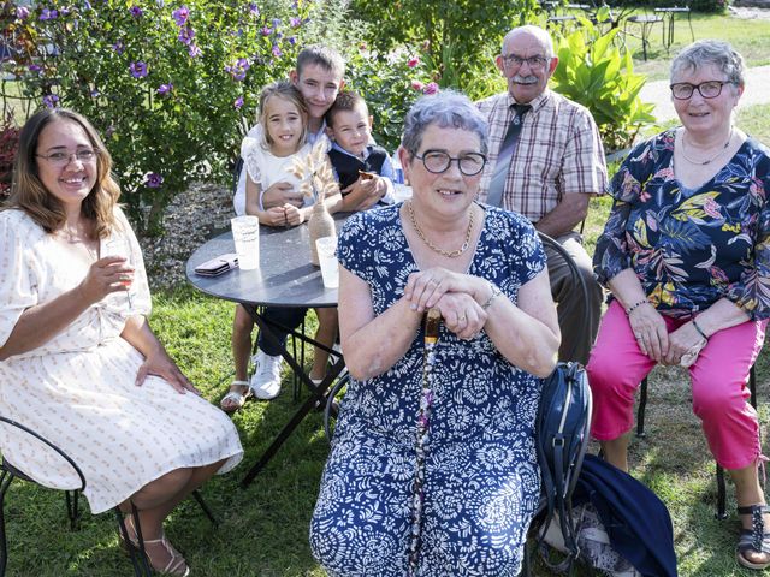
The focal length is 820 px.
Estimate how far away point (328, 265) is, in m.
2.902
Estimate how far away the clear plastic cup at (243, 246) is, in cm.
306.6
